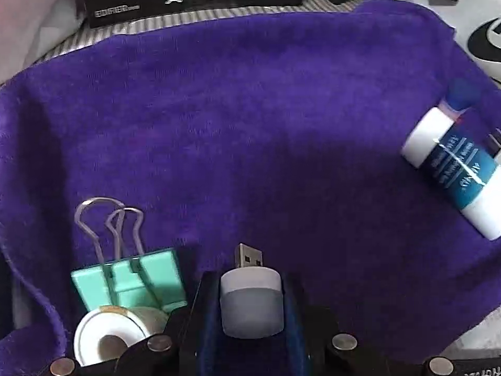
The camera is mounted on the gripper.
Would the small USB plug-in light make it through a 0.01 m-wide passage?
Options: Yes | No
No
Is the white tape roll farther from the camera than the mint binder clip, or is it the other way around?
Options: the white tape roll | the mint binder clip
the mint binder clip
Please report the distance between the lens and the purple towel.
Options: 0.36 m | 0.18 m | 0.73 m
0.18 m
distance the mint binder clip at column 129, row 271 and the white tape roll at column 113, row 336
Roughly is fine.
0.03 m.
